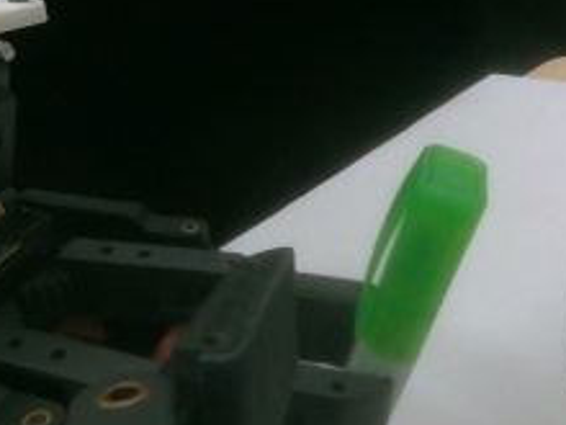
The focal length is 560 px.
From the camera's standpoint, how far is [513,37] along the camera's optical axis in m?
1.29

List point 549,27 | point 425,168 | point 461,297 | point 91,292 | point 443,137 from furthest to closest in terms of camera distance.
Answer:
point 549,27 > point 443,137 > point 461,297 > point 91,292 > point 425,168

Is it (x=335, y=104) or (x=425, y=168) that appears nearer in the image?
(x=425, y=168)

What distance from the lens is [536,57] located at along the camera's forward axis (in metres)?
1.31

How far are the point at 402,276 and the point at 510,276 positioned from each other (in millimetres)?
240

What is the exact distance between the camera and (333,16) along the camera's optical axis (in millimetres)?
1133

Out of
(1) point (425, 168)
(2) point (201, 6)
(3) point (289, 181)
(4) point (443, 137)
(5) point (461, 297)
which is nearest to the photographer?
(1) point (425, 168)

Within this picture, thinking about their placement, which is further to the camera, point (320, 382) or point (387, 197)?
point (387, 197)

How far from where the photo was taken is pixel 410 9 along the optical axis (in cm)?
120.3

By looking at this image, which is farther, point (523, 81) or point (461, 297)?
point (523, 81)

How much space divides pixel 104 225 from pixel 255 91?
94.2 centimetres

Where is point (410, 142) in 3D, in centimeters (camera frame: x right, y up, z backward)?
(12.0, 6.5, -51.4)

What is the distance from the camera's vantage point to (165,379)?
0.07 meters

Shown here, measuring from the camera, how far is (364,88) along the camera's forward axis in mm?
1181

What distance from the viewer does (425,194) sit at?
0.309 ft

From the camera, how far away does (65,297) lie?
0.16 meters

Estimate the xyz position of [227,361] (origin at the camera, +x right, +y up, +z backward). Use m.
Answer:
(-0.006, -0.016, -0.063)

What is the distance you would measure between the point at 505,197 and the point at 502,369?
0.519 ft

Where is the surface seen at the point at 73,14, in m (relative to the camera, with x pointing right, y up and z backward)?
(-0.316, 0.305, -0.961)

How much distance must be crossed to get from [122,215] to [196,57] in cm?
91.4

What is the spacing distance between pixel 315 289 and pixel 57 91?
920mm

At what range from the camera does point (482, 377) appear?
0.26 meters

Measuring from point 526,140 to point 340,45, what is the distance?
768 millimetres
